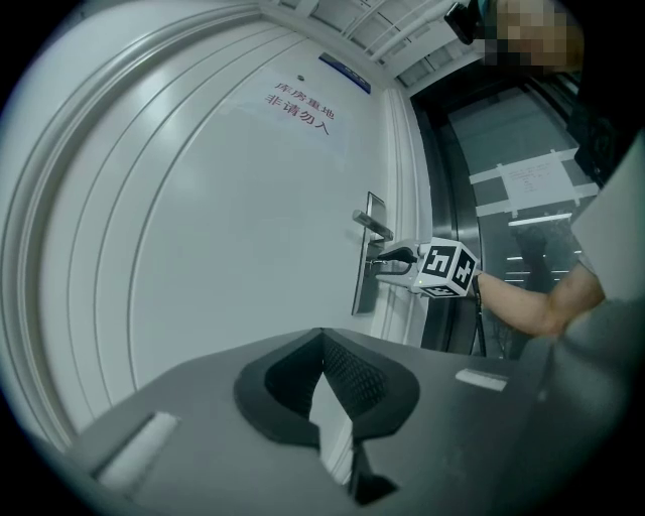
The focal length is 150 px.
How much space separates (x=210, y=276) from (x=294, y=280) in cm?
14.8

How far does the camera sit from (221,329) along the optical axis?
0.700 feet

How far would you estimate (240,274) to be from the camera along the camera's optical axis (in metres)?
0.236

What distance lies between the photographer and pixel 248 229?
0.245 metres

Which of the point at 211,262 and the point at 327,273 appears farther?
the point at 327,273

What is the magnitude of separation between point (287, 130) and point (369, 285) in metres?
0.421

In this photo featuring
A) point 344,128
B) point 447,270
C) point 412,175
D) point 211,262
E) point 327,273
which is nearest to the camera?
point 447,270

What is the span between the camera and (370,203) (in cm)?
39.5

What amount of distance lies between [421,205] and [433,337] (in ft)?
1.672

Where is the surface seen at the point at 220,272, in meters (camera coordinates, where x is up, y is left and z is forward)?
(-0.029, 0.169, 0.219)

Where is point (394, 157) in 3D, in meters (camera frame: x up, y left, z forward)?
(0.352, -0.255, 0.462)

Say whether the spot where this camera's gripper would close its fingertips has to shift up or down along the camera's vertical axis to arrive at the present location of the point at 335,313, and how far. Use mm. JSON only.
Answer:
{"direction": "down", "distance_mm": 78}

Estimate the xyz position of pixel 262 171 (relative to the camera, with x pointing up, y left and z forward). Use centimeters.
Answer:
(16.0, 11.7, 25.8)

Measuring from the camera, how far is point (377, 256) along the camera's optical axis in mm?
382

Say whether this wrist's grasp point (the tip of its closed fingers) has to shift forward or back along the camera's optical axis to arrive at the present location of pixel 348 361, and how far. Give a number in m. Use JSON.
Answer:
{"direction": "back", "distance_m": 0.035}

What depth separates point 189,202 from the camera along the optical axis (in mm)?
195

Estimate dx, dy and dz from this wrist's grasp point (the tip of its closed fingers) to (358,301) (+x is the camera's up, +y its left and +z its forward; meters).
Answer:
(-0.059, -0.075, 0.242)

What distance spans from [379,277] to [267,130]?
0.414 meters

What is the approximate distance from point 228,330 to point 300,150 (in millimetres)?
389

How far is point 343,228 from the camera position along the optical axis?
1.140ft

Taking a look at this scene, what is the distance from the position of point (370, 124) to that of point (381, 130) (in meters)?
0.065

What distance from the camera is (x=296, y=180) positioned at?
29.4 centimetres

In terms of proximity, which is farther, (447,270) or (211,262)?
(211,262)

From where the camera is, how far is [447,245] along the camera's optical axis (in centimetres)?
19.9

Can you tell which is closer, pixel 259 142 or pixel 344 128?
pixel 259 142

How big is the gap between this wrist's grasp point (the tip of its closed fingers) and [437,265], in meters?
0.197

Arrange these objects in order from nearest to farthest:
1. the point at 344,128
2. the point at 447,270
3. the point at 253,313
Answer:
1. the point at 447,270
2. the point at 253,313
3. the point at 344,128
